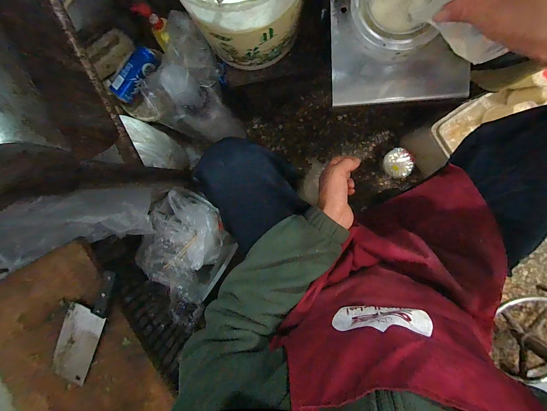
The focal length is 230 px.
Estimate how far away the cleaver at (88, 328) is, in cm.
45.7
